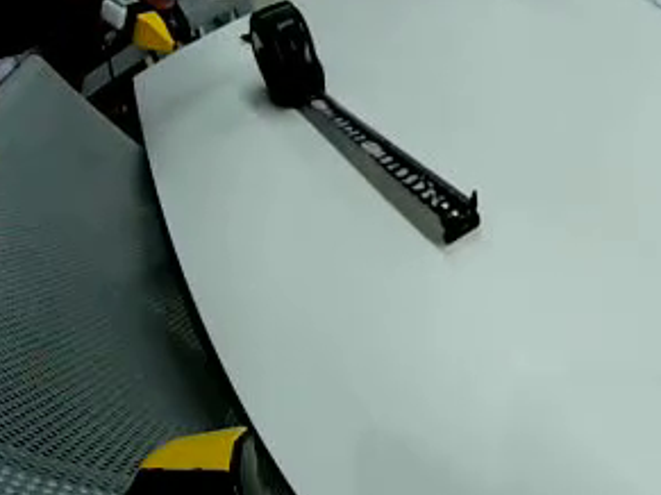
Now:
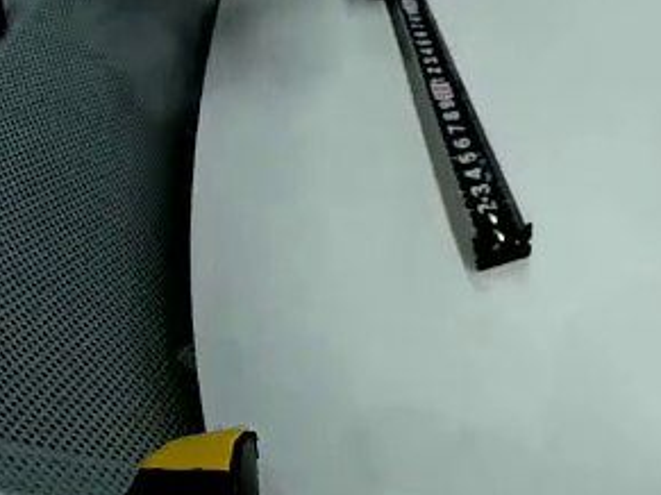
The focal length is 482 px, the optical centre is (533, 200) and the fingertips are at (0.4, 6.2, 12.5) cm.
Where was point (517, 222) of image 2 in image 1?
[462, 199]
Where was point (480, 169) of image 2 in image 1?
[422, 182]
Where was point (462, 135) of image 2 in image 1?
[399, 167]
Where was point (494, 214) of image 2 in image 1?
[444, 202]
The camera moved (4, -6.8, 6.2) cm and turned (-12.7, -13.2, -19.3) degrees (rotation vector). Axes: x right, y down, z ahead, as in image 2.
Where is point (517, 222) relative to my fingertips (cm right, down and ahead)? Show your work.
Match in image 1: (462, 199)
Lens distortion: small
Without the rotation = (462, 199) rotated by (12.7, 13.2, 19.3) degrees = (594, 87)
Parallax in y = 87 - 222 = -135 px
Pixels from centre = 87 - 200 = -113 px
Depth = (focal length * move down - pixels from centre * move ahead) / parallax = (482 * (-6.8) - (-113) * 6.2) / (-135) = (-3277.6 - (-700.6)) / (-135) = -2577 / (-135) = 19.1 cm
Right of the camera = (x - centre x) * depth / focal length = (517 - 533) * 19.1 / 482 = -0.6 cm
Down from the camera = (y - centre y) * depth / focal length = (222 - 200) * 19.1 / 482 = 0.9 cm
From the fingertips = (right, down, depth) - fingertips = (-0.6, 0.9, 19.1) - (0.4, 6.2, 12.5) = (-1.0, -5.3, 6.6) cm
Would the fingertips close on that exact spot? no
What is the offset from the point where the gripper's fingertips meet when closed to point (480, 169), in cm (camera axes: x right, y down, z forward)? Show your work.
Match in image 1: (422, 182)
Lens distortion: small
Without the rotation = (422, 182) rotated by (12.7, 13.2, 19.3) degrees = (562, 58)
Parallax in y = 58 - 169 = -111 px
Pixels from centre = 58 - 200 = -142 px
Depth = (focal length * move down - pixels from centre * move ahead) / parallax = (482 * (-6.8) - (-142) * 6.2) / (-111) = (-3277.6 - (-880.4)) / (-111) = -2397.2 / (-111) = 21.6 cm
Right of the camera = (x - centre x) * depth / focal length = (480 - 533) * 21.6 / 482 = -2.4 cm
Down from the camera = (y - centre y) * depth / focal length = (169 - 200) * 21.6 / 482 = -1.4 cm
From the fingertips = (right, down, depth) - fingertips = (-2.4, -1.4, 21.6) - (0.4, 6.2, 12.5) = (-2.8, -7.6, 9.1) cm
Would the fingertips close on that exact spot? no
